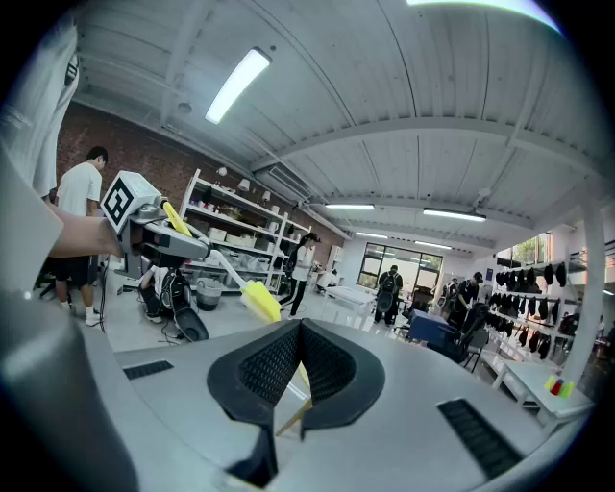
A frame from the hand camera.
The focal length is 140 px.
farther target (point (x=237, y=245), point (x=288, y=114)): Point (x=237, y=245).
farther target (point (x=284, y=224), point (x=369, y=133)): Point (x=284, y=224).
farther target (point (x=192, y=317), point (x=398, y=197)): Point (x=398, y=197).
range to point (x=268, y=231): 297 cm.
